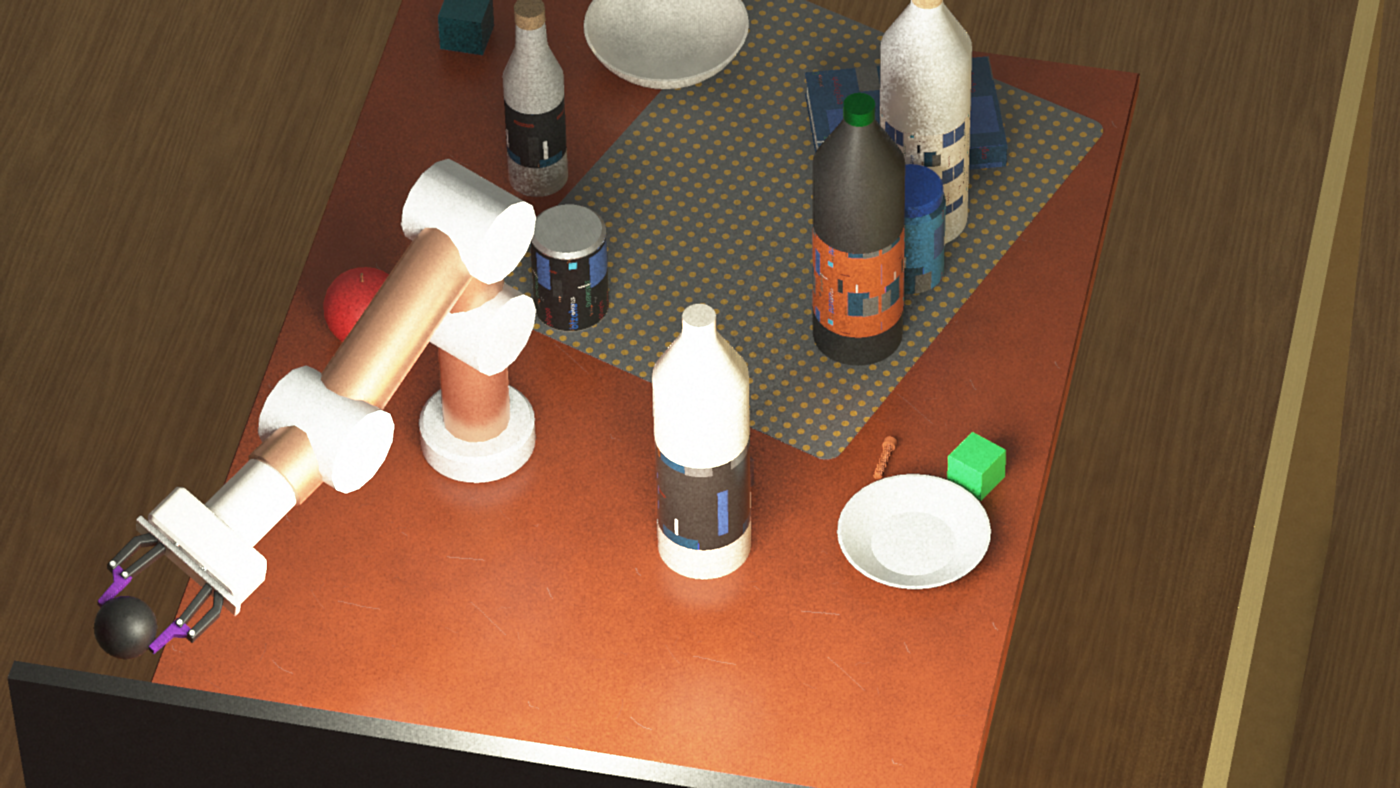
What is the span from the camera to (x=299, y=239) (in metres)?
6.460

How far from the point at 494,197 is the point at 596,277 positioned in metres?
0.322

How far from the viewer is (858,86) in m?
5.627

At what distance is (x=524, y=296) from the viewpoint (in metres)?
5.187

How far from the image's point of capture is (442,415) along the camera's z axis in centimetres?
532.2

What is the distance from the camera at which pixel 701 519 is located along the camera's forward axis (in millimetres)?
5161

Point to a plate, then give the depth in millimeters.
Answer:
(914, 531), 5253 millimeters

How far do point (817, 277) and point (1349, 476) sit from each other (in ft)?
3.442

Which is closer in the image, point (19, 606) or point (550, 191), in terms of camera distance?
point (550, 191)

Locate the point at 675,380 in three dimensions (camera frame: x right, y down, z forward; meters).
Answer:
(-0.022, -0.012, 5.051)

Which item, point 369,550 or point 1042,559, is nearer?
point 369,550

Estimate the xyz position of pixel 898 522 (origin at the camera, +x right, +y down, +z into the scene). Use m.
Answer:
(0.188, 0.122, 5.261)

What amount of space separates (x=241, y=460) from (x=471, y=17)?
605 millimetres

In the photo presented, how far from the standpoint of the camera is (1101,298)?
20.912 ft

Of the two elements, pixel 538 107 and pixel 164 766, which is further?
pixel 538 107

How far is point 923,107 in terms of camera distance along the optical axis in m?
5.372

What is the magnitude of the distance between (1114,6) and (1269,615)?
175.7cm

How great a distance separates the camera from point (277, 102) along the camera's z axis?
21.707 ft

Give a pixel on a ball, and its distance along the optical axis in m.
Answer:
[125, 627], 4.953 m
